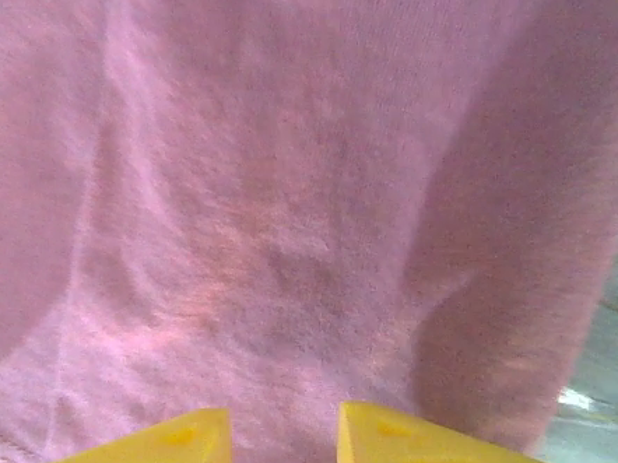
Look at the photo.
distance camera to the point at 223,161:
10.5 cm
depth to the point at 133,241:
11.7 cm
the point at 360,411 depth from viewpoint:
8.7 cm
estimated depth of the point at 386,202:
9.7 cm
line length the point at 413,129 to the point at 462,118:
0.8 cm
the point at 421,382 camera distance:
10.5 cm
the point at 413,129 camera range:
9.2 cm
